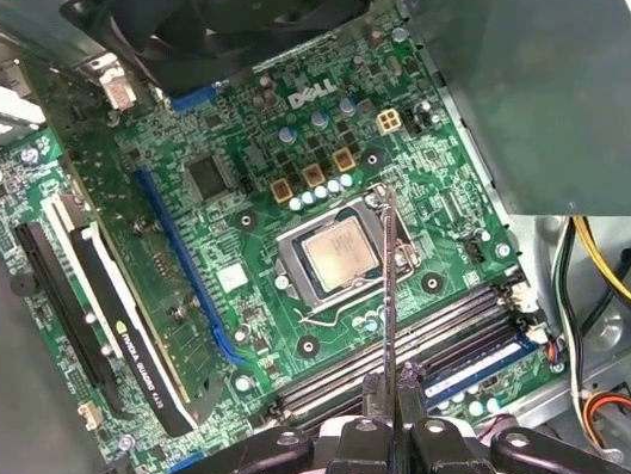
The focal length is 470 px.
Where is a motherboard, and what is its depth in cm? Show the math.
Location: (195, 252)
Endpoints: (12, 284), (487, 196)
Span in pixels = sqrt((487 - 12)^2 + (284 - 196)^2) = 483 px
Real span ≈ 25.0 cm
Depth = focal length * real span / span in pixels = 470 * 25.0 / 483 = 24.3 cm
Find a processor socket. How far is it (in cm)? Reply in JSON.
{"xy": [333, 254], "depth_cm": 25.0}
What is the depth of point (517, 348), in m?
0.24
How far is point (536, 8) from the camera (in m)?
0.16
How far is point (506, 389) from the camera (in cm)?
26.2
